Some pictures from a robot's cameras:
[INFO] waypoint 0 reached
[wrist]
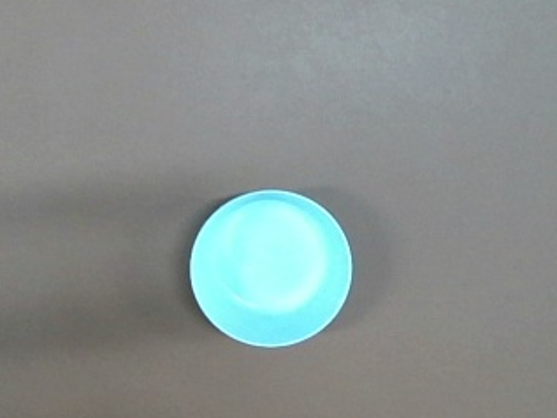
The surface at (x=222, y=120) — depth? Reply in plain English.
The depth is 53.0 cm.
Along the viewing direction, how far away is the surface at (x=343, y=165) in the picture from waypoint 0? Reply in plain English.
About 54.0 cm.
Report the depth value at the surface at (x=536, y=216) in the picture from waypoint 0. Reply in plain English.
About 55.1 cm.
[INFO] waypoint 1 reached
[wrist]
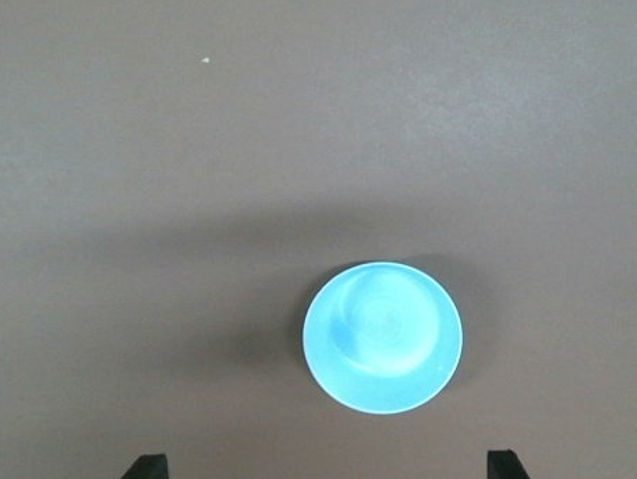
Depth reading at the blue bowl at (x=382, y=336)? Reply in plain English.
I'd estimate 44.4 cm.
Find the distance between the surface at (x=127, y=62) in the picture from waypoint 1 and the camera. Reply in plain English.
Depth: 43.6 cm.
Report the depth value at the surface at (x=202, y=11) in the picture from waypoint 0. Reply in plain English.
Close to 51.7 cm.
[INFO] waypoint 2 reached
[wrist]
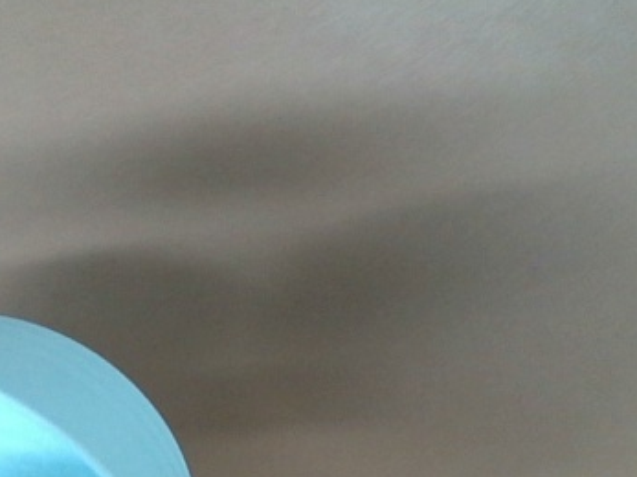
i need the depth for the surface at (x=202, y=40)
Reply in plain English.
About 26.2 cm from the camera.
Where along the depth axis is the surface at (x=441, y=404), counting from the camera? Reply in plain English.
29.0 cm.
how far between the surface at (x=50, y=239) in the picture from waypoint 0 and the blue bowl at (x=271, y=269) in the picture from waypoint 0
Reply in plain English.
~18.1 cm
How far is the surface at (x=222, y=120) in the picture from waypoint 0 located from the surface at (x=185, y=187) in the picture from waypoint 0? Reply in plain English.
I'd say 6.0 cm.
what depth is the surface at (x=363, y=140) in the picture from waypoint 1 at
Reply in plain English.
Depth: 42.2 cm.
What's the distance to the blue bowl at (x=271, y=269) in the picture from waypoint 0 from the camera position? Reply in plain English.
It's 54.9 cm away.
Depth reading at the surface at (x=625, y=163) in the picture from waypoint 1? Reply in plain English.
Roughly 40.0 cm from the viewpoint.
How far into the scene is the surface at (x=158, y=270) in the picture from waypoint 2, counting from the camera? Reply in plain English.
The camera is 28.3 cm from the surface at (x=158, y=270) in the picture from waypoint 2.
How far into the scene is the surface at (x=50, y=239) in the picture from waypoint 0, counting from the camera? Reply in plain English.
Its depth is about 54.0 cm.
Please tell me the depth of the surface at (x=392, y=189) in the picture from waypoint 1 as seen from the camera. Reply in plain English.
It's roughly 42.6 cm from the lens.
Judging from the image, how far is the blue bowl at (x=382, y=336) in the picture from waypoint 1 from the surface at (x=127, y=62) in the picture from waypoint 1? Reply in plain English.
29.5 cm or so.
